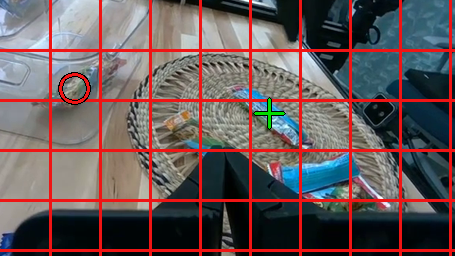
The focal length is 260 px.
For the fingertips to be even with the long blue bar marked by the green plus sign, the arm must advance 23 cm.
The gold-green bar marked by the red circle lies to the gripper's left.
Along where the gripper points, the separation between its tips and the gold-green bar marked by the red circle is 18 cm.
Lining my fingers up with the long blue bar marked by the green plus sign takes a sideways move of 8 cm to the right.
